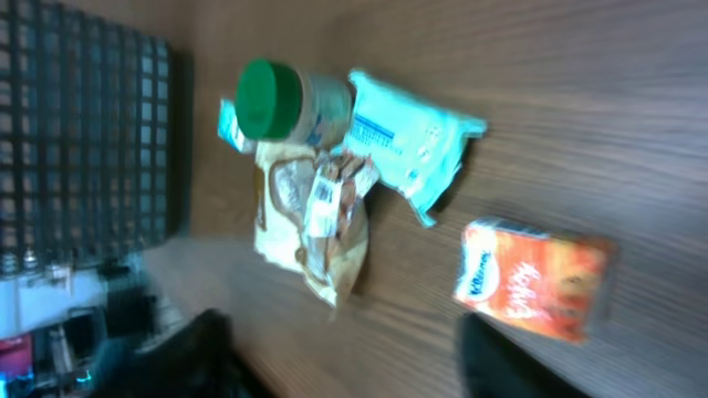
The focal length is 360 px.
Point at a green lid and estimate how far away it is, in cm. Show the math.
Location: (269, 92)
Opposite edges: (265, 139), (272, 62)
Size in the image = √((272 − 265)² + (139 − 62)²) = 77 px
Actual size ≈ 5.9 cm
Distance = focal length × actual size ÷ size in the image = 360 × 5.9 ÷ 77 = 27.6 cm
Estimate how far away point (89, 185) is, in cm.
51.1
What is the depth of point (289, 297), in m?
0.41
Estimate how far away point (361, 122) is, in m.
0.28
